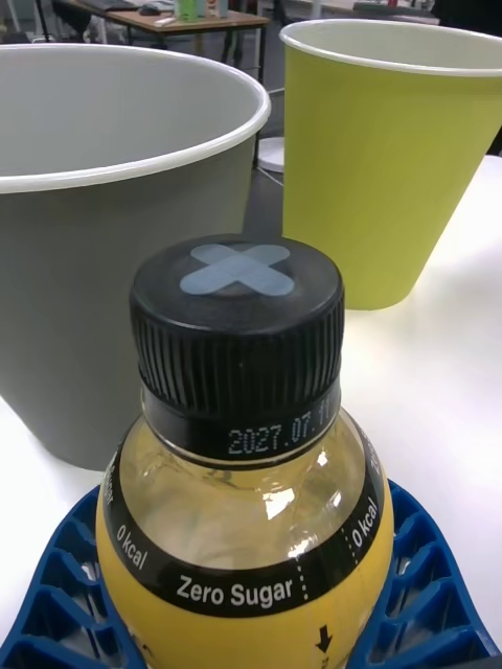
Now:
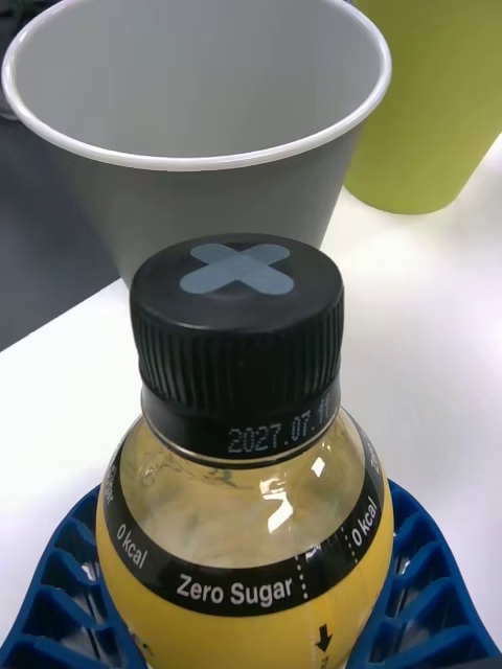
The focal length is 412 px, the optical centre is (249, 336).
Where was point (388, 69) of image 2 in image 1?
[265, 117]
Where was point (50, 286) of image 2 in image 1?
out of view
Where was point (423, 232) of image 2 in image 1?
[373, 328]
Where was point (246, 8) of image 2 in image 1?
[153, 83]
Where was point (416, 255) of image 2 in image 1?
[365, 353]
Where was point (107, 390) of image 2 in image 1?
out of view
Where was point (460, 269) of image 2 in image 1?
[414, 370]
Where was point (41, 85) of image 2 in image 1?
out of view
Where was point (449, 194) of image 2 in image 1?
[401, 290]
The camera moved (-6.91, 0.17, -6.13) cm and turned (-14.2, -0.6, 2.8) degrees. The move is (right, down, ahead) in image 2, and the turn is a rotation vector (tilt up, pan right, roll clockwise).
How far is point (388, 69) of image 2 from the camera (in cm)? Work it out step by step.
Same point in image 1: (265, 117)
Lens distortion: small
With the camera's turn undone = (265, 117) rotated by (14.2, 0.6, -2.8) degrees = (257, -38)
Shift in x = 257 - 388 = -131 px
Pixels from centre = 257 - 249 = 8 px
Depth = (focal length × move right - pixels from centre × move ahead) / shift = (412 × (-6.91) - 8 × (-6.13)) / (-131) = (-2846.92 - (-49.04)) / (-131) = -2797.88 / (-131) = 21.4 cm
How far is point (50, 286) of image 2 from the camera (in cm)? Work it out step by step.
Same point in image 1: out of view, so can't triangulate
Depth by eye ≈ 43.4 cm
